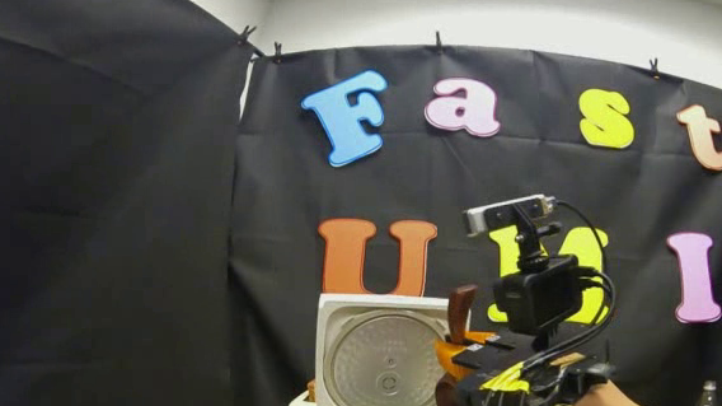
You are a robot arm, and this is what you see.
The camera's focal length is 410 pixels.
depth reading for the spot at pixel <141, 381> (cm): 72.5
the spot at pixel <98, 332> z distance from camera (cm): 66.8
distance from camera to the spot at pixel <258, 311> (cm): 102.0
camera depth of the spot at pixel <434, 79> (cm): 121.5
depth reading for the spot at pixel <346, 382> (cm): 52.9
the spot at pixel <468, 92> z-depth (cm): 117.9
